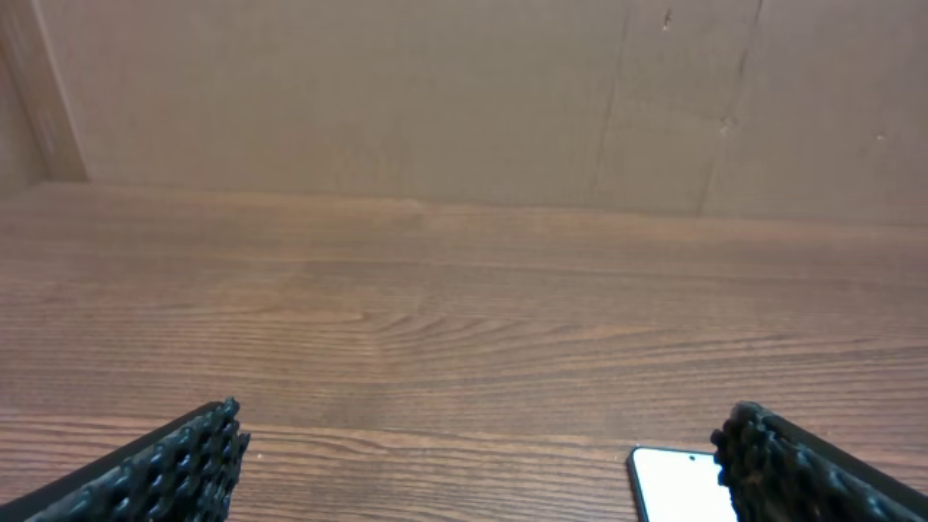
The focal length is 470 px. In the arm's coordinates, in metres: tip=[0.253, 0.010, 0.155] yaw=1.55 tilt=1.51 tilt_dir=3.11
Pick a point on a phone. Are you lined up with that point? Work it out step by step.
Phone: at (682, 495)
Where the gripper would land, going straight down: below the picture
Offset right in the picture ≈ 0.136 m
Offset up in the picture ≈ 0.100 m
Picture right, in the arm's axes = (cos(yaw), sin(yaw)) = (cos(1.55), sin(1.55)) = (0.021, 1.000)
Picture up, in the arm's axes = (-sin(yaw), cos(yaw)) = (-1.000, 0.021)
Move = offset right × picture right + offset up × picture up = 0.136 × (0.021, 1.000) + 0.100 × (-1.000, 0.021) = (-0.097, 0.138) m
New position = tip + move = (0.253, 0.010) + (-0.097, 0.138) = (0.156, 0.148) m
Length of the move = √((-0.097)² + 0.138²) = 0.169 m
Lined up (within 0.02 m)? 0.169 ≥ 0.02, so no
